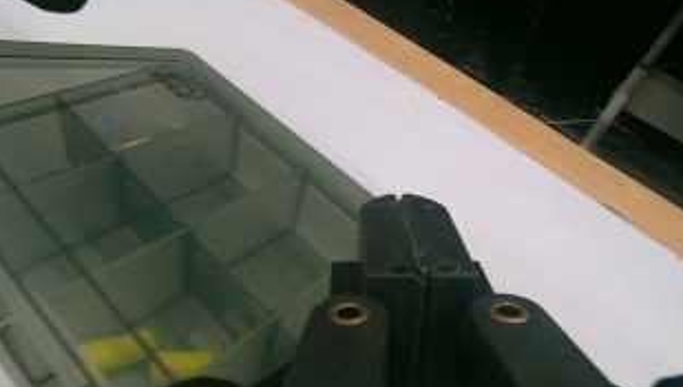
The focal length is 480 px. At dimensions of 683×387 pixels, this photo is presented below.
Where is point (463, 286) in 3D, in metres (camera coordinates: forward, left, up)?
(0.078, -0.020, -0.015)

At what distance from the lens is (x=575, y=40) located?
1767 millimetres

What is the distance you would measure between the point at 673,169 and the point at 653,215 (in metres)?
1.744

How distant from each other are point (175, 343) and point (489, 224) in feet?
0.610

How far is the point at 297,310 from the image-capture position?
6.60 inches

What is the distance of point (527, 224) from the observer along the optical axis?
294 mm

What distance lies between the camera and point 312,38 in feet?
1.325

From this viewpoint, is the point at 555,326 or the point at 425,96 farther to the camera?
the point at 425,96

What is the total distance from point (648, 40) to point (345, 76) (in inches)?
66.76

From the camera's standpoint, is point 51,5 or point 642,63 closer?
point 51,5

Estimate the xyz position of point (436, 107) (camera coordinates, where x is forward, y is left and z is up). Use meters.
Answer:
(0.369, -0.073, 0.066)

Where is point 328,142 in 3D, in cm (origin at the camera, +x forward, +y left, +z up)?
(30.8, 0.8, 3.2)

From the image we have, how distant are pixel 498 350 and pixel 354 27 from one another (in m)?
0.460

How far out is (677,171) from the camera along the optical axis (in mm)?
1777

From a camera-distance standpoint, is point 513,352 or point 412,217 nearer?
point 513,352

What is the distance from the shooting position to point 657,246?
0.308m

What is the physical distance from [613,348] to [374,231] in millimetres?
210

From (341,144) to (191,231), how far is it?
147 millimetres

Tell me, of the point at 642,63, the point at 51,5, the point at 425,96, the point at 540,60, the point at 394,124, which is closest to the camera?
the point at 51,5

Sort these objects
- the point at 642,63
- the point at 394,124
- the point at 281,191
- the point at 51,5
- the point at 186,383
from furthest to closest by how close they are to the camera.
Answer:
the point at 642,63 > the point at 394,124 > the point at 281,191 > the point at 51,5 > the point at 186,383

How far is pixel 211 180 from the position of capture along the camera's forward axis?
0.838 feet

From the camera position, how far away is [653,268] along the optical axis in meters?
0.291

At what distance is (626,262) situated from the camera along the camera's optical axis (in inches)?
11.42
